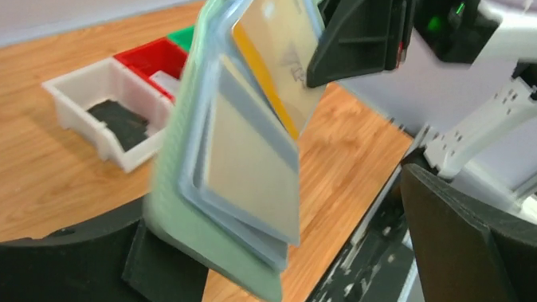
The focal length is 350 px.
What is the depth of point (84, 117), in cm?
50.3
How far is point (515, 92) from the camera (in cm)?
51.8
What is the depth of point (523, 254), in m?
0.061
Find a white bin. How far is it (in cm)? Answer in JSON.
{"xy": [103, 80], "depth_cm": 60.3}
